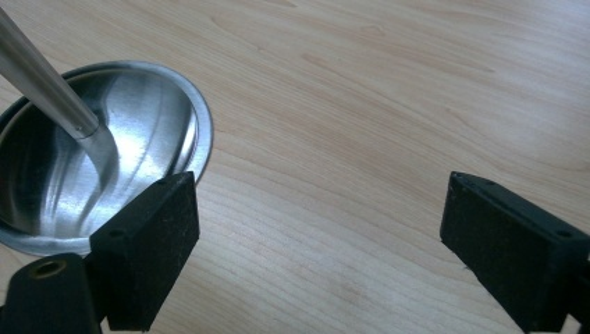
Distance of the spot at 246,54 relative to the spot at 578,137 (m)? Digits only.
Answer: 0.248
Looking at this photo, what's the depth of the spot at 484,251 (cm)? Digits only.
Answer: 7.9
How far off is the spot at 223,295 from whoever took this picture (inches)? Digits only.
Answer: 6.2
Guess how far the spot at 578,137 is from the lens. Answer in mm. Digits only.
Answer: 210
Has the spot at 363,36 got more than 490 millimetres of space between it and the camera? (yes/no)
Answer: No
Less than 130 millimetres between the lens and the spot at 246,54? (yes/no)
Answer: No
